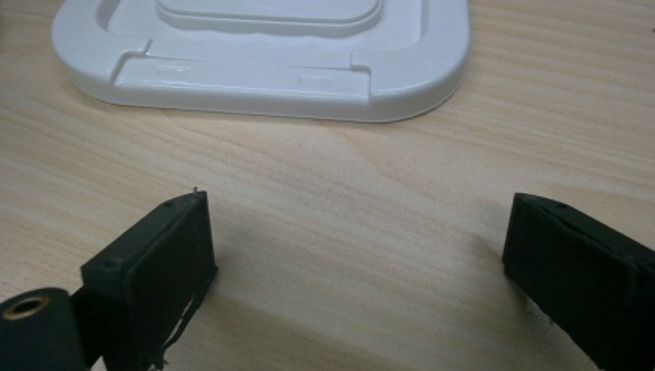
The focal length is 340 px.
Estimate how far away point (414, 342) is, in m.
0.090
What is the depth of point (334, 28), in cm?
13.4
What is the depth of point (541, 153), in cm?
11.8
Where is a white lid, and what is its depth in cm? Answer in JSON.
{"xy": [340, 59], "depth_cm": 13.1}
